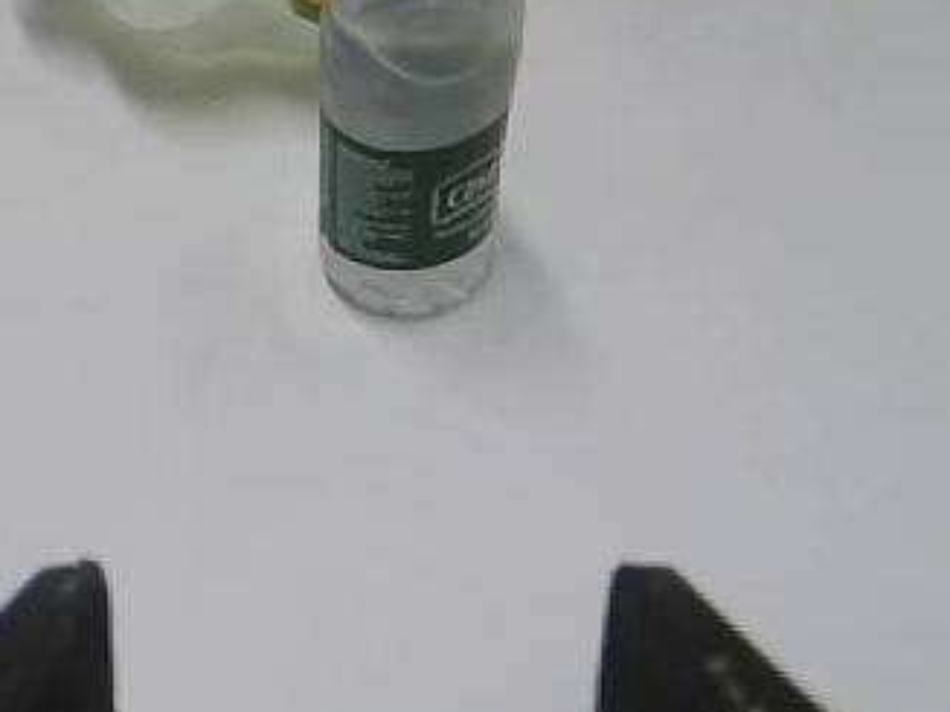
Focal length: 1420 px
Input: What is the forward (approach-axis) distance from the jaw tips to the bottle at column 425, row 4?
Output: 0.280 meters
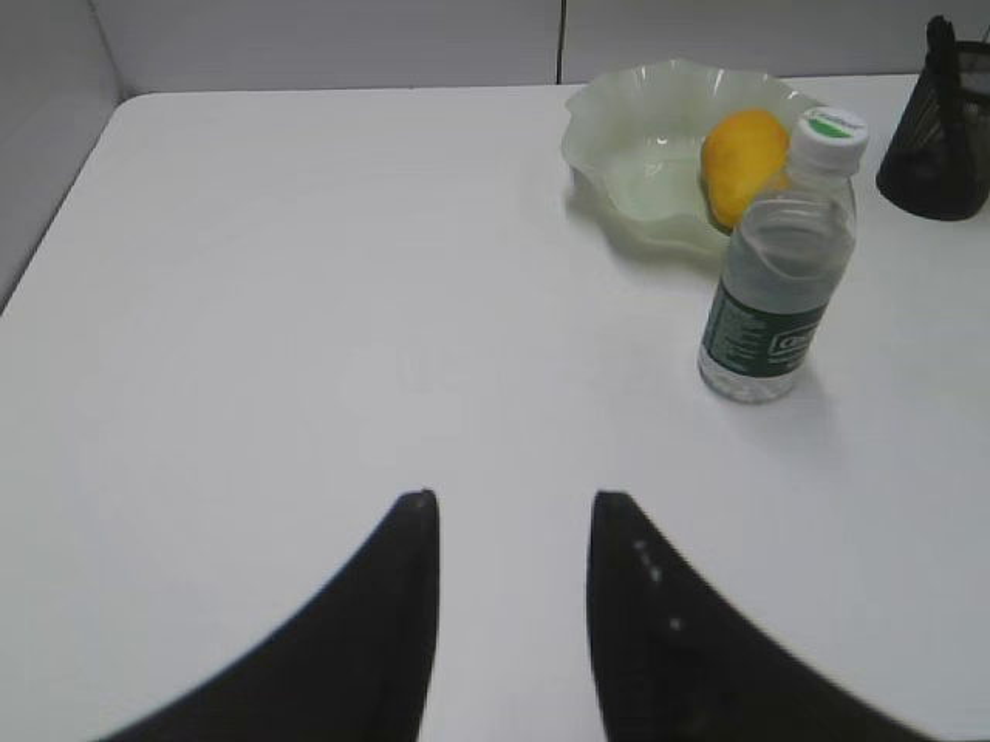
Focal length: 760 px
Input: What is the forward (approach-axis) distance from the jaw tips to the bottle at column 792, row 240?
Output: 0.261 meters
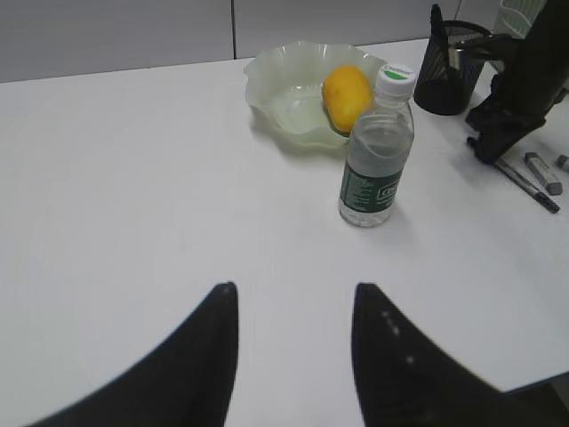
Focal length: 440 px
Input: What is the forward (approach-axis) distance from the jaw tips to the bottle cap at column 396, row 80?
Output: 0.266 meters
